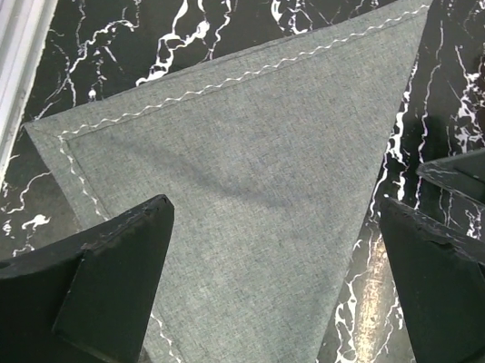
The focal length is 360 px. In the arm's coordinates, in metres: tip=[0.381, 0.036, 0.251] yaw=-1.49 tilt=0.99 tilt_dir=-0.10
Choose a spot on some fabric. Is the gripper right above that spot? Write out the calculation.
Fabric: at (262, 139)
Spot straight below the gripper: (220, 196)
Offset right in the picture ≈ 0.044 m
Offset up in the picture ≈ 0.064 m
Picture right, in the arm's axes = (cos(yaw), sin(yaw)) = (cos(-1.49), sin(-1.49)) = (0.081, -0.997)
Picture up, in the arm's axes = (-sin(yaw), cos(yaw)) = (0.997, 0.081)
Move = offset right × picture right + offset up × picture up = 0.044 × (0.081, -0.997) + 0.064 × (0.997, 0.081) = (0.067, -0.039) m
Goal = tip + move = (0.381, 0.036) + (0.067, -0.039) = (0.448, -0.003) m
Distance to move = √(0.067² + (-0.039)²) = 0.078 m
Lined up (within 0.02 m)? 0.078 ≥ 0.02, so no
